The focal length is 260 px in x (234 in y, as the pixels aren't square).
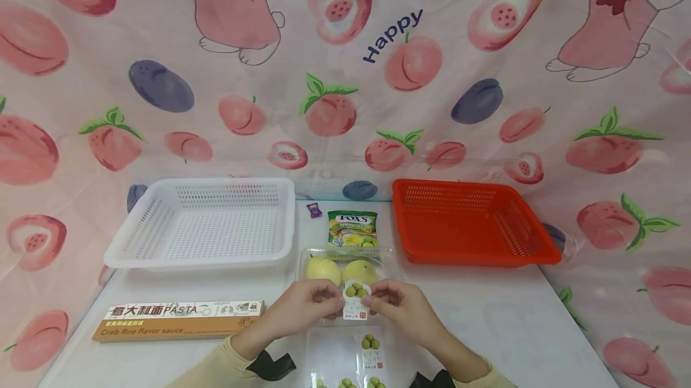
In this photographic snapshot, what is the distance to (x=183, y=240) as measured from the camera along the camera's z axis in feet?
2.087

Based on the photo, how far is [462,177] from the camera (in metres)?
0.710

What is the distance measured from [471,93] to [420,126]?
11.7cm

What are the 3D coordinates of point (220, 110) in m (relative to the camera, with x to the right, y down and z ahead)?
(-0.248, -0.189, 0.522)

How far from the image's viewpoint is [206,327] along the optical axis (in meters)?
0.475

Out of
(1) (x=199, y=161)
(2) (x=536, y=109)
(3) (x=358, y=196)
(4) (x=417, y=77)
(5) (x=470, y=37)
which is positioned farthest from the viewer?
(3) (x=358, y=196)

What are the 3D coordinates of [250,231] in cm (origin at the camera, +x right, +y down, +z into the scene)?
(-24.3, 10.5, 67.4)

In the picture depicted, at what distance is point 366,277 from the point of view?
20.75 inches

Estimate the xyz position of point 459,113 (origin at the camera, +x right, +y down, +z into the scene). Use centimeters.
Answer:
(24.7, -19.4, 55.4)

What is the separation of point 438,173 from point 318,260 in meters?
0.407

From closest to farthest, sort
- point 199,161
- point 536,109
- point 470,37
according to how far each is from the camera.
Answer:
point 470,37, point 536,109, point 199,161

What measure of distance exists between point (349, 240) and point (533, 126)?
0.512 m

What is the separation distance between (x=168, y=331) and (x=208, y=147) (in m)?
0.416

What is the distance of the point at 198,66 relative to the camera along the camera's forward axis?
1.495 feet

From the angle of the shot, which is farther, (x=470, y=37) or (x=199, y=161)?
(x=199, y=161)

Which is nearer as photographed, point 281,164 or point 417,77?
point 417,77

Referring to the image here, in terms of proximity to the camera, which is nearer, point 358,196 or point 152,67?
point 152,67

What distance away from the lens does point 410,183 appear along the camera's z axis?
2.345ft

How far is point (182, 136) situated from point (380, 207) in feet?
1.773

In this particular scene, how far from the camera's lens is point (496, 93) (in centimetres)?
51.7

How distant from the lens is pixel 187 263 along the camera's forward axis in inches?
22.31

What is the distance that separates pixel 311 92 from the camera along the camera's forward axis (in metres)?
0.496

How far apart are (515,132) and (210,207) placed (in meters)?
0.794
